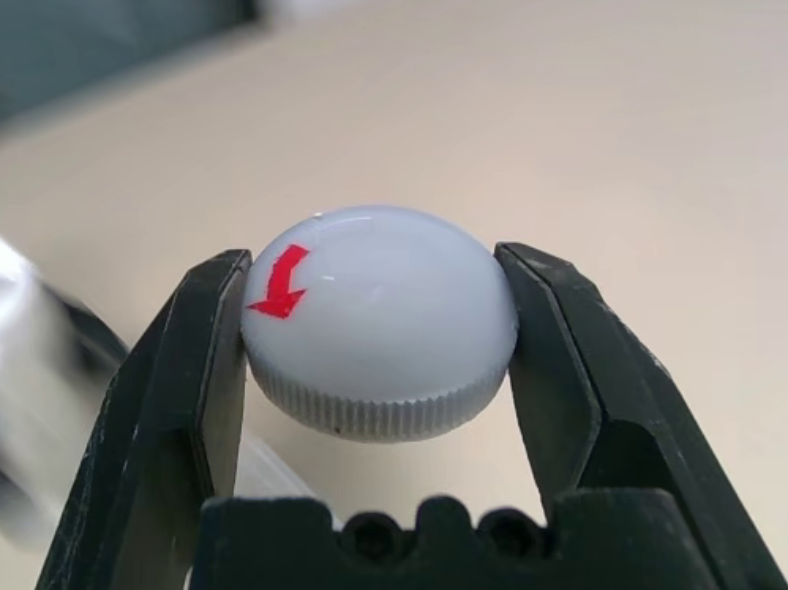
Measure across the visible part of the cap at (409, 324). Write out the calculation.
Actual span ≈ 4.8 cm
Opposite edges: (242, 324), (517, 324)
Span in the image = 517 - 242 = 275 px
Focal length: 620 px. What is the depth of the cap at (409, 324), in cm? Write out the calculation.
Depth = focal length · actual span / span in the image = 620 · 4.8 / 275 = 10.8 cm
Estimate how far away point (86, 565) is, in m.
0.064
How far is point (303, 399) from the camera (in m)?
0.102
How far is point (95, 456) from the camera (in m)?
0.077
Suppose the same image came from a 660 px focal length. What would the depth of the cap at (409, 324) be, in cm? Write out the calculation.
Depth = focal length · actual span / span in the image = 660 · 4.8 / 275 = 11.5 cm
